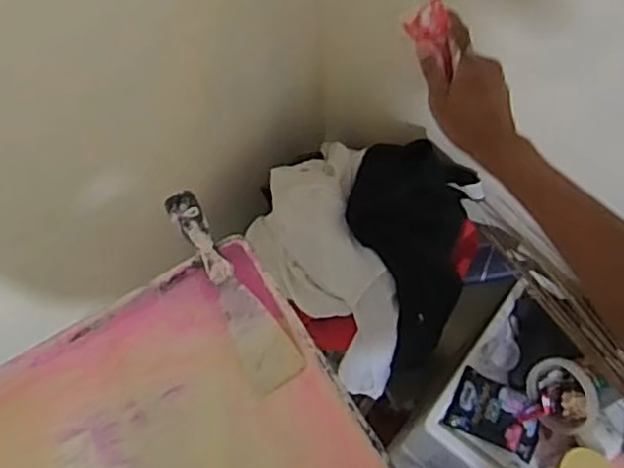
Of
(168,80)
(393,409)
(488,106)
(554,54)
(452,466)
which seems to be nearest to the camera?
(488,106)

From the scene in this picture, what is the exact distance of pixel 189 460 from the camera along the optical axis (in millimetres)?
605

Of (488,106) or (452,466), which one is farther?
(452,466)

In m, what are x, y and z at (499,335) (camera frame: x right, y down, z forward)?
(0.358, 0.189, 1.287)

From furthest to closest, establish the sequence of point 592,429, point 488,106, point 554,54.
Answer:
point 592,429
point 554,54
point 488,106

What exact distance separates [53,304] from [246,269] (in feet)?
2.066

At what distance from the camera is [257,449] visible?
597mm

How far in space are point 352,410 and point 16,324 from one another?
74.4 cm

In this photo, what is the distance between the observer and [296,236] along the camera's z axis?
1.219 meters

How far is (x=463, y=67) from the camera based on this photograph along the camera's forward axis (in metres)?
0.569

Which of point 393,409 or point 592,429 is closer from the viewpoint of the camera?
point 592,429

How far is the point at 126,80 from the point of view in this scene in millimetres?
981

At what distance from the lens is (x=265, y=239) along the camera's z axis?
1248 mm

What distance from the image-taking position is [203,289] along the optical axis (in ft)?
2.113

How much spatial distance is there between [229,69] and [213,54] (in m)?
0.059

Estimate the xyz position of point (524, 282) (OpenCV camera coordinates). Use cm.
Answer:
(41.1, 9.1, 129.1)

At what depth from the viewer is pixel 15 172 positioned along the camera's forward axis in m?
0.958

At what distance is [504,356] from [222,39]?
777mm

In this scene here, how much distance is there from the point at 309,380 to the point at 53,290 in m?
0.674

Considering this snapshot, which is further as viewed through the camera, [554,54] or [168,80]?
[168,80]

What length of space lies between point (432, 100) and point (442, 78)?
21 millimetres

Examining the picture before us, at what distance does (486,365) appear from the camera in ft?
4.177

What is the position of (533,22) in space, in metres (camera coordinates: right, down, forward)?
(0.312, -0.298, 0.897)
